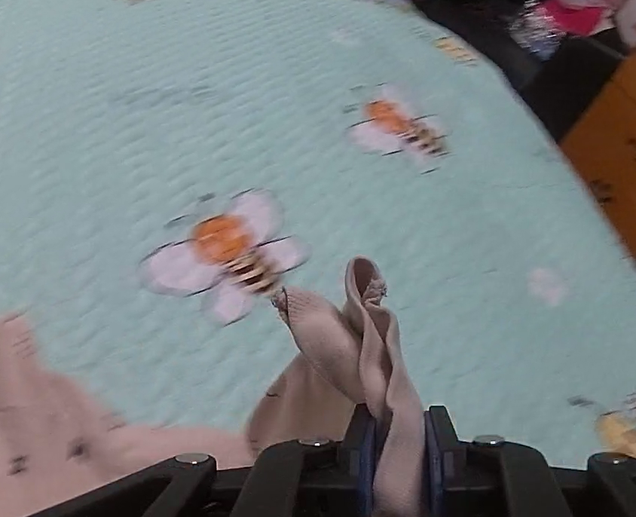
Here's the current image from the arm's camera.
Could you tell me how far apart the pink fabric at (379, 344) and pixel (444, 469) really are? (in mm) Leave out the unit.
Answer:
50
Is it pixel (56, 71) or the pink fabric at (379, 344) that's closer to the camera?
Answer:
pink fabric at (379, 344)
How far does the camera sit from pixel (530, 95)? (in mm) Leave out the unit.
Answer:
1313
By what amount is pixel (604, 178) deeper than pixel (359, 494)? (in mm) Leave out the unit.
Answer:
1154
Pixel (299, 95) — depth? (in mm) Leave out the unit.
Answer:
622
